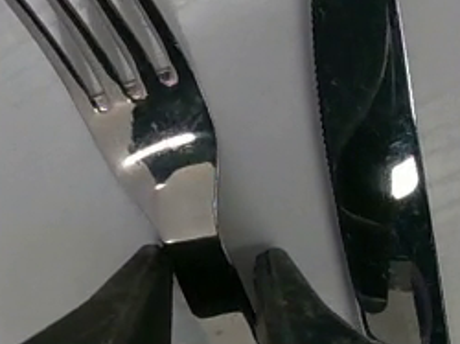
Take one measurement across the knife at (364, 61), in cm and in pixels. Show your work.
Physical size ≈ 1.6 cm
Endpoints: (315, 69), (406, 55)
Apparent size = sqrt((406 - 315)^2 + (69 - 55)^2) = 92 px
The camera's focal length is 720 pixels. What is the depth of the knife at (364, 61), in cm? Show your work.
Depth = focal length * physical size / apparent size = 720 * 1.6 / 92 = 12.5 cm
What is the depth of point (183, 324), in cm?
15.9
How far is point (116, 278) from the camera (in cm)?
11.9
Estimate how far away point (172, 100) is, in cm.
13.7
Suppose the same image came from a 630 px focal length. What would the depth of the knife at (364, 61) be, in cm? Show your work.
Depth = focal length * physical size / apparent size = 630 * 1.6 / 92 = 11.0 cm
